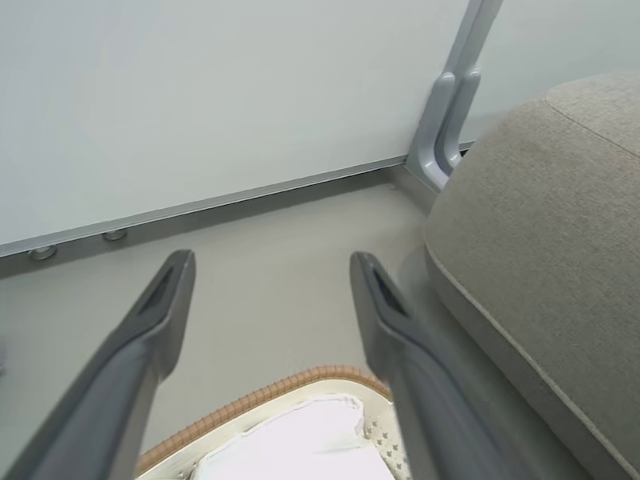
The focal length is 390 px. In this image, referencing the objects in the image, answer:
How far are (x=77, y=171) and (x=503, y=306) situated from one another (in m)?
0.513

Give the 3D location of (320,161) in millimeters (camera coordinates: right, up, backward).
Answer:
(1, 132, -657)

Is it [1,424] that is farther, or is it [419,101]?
[419,101]

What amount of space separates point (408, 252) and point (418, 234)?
57 millimetres

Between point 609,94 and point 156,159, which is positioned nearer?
point 609,94

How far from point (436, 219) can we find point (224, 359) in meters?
0.323

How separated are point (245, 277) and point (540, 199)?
38.0 cm

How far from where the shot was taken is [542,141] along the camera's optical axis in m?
0.399

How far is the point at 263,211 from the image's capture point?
0.695 metres

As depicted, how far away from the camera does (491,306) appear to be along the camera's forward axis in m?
0.462

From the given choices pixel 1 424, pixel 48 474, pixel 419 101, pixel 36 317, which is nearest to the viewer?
pixel 48 474

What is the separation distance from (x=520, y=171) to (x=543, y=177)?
2.3 cm

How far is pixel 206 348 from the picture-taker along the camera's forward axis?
1.601ft

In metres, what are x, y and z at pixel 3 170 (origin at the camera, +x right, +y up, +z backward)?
(-0.351, 0.079, -0.382)

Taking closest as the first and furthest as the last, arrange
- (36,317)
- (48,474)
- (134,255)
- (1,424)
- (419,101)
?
(48,474), (1,424), (36,317), (134,255), (419,101)

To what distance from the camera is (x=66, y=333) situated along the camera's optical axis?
458 millimetres

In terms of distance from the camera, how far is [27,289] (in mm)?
487

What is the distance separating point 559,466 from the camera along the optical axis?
0.480m

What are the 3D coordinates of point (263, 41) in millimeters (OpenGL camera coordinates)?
(-67, 238, -460)

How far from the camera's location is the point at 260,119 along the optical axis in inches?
20.96

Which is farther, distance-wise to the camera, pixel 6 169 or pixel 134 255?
pixel 134 255

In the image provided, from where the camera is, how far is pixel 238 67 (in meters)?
0.463

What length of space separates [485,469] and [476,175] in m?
0.436
